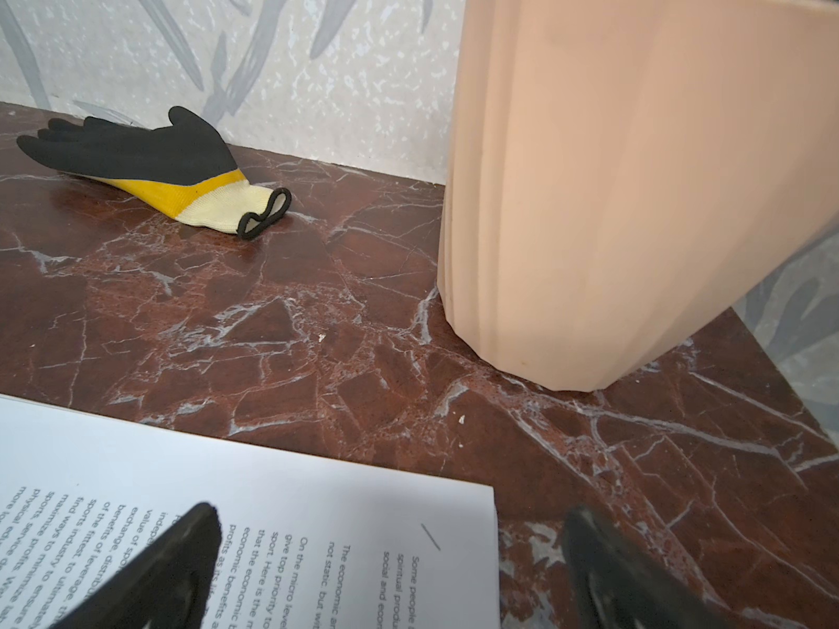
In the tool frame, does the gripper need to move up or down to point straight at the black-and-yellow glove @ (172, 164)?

up

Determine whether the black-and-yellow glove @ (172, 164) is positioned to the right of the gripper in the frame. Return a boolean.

false

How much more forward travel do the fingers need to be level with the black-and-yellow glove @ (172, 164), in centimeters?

26.2

